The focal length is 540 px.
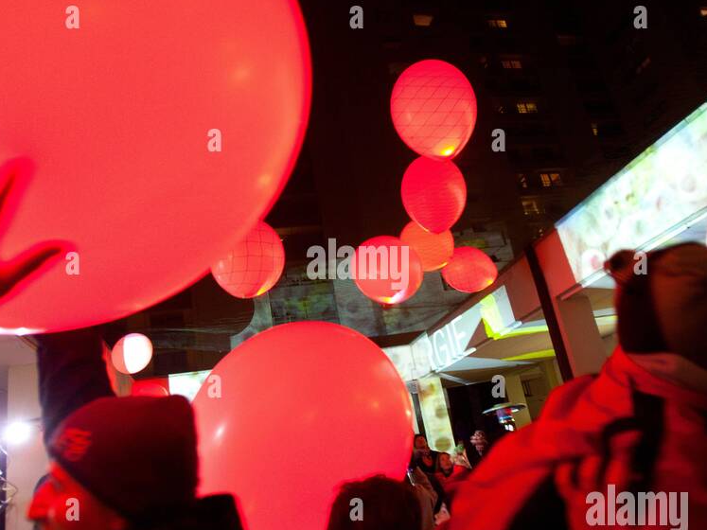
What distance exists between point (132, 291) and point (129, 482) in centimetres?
45

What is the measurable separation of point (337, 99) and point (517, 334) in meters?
4.98

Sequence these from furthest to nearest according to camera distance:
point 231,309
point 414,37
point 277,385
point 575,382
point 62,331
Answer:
point 414,37, point 231,309, point 277,385, point 62,331, point 575,382

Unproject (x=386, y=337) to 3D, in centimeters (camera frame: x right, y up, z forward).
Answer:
(71, -157, 1132)

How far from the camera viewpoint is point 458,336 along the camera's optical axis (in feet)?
30.0

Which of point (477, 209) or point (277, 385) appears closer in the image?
point (277, 385)

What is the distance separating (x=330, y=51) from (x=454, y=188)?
220 inches

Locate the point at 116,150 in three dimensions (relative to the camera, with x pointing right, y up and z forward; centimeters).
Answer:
(-42, 20, 99)

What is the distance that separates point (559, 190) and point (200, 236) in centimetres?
2672

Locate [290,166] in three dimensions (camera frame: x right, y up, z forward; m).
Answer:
(-0.15, 0.23, 1.30)

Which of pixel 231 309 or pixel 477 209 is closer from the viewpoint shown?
pixel 231 309

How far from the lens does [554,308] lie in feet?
19.3

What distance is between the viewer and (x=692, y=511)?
1.96 ft

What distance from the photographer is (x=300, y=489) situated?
5.41 ft

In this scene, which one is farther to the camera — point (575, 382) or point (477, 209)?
point (477, 209)

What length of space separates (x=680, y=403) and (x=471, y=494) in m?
0.32

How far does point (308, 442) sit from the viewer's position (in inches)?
66.5

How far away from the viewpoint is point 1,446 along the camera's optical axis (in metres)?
6.28

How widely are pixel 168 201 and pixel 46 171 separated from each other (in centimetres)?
22

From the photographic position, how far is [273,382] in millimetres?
1794

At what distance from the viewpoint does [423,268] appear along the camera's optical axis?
5.07 m

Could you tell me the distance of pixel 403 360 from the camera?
11798mm

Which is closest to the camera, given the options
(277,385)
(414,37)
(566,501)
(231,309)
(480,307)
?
(566,501)
